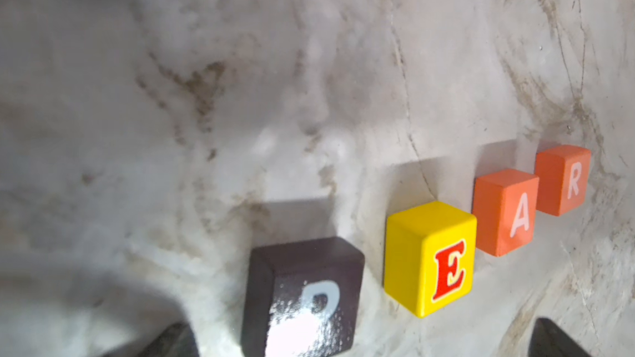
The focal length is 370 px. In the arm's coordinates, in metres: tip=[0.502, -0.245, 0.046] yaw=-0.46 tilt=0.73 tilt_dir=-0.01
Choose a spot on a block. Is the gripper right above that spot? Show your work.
Block: at (303, 287)
Going straight down, the gripper lands at: (332, 313)
Gap right in the image ≈ -0.009 m
Gap up in the image ≈ 0.011 m
Image right, in the arm's axes = (cos(yaw), sin(yaw)) = (cos(-0.46), sin(-0.46)) = (0.896, -0.444)
Image up, in the arm's axes = (-sin(yaw), cos(yaw)) = (0.444, 0.896)
Move = gap right * image right + gap up * image up = -0.009 * (0.896, -0.444) + 0.011 * (0.444, 0.896) = (-0.003, 0.014) m
New position = tip + move = (0.502, -0.245) + (-0.003, 0.014) = (0.499, -0.231) m
Distance to move = sqrt((-0.003)^2 + 0.014^2) = 0.014 m
Lined up (within 0.02 m)? 0.014 < 0.02, so yes
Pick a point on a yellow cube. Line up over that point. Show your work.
Yellow cube: at (429, 264)
Going straight down, the gripper lands at: (332, 313)
Gap right in the image ≈ 0.035 m
Gap up in the image ≈ 0.004 m
Image right, in the arm's axes = (cos(yaw), sin(yaw)) = (cos(-0.46), sin(-0.46)) = (0.896, -0.444)
Image up, in the arm's axes = (-sin(yaw), cos(yaw)) = (0.444, 0.896)
Move = gap right * image right + gap up * image up = 0.035 * (0.896, -0.444) + 0.004 * (0.444, 0.896) = (0.033, -0.012) m
New position = tip + move = (0.502, -0.245) + (0.033, -0.012) = (0.535, -0.257) m
Distance to move = sqrt(0.033^2 + (-0.012)^2) = 0.035 m
Lined up before the move (within 0.02 m)? 0.035 >= 0.02, so no
